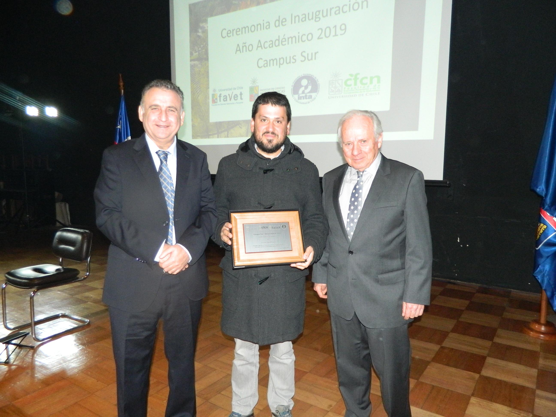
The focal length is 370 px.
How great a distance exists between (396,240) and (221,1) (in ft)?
15.0

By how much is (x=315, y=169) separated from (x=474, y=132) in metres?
3.25

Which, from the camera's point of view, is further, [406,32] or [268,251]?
[406,32]

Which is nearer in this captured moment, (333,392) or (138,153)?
(138,153)

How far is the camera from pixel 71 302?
415 centimetres

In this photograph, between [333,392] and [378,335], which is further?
[333,392]

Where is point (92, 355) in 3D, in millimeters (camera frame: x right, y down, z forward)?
(-1476, 1165, 2928)

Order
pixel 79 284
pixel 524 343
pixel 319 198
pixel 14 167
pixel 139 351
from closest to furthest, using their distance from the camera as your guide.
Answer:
1. pixel 139 351
2. pixel 319 198
3. pixel 524 343
4. pixel 79 284
5. pixel 14 167

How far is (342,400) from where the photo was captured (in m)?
2.36

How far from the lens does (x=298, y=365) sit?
283 centimetres

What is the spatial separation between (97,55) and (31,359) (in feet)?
23.0

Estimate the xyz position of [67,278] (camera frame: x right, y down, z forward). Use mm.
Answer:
(-1883, 629, 3303)

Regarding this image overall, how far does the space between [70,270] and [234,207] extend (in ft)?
7.40

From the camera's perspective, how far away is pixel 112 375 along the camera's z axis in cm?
263

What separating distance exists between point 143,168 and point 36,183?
853 centimetres

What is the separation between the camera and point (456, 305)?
4.05 meters

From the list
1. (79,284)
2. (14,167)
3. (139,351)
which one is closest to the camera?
(139,351)

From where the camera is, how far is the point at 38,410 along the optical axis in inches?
87.7

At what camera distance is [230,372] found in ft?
8.86

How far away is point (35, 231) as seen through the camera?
8273mm

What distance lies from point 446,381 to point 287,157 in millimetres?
1963

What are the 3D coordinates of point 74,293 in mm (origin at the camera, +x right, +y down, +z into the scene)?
(-2461, 1024, 4449)

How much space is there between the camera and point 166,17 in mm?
6547
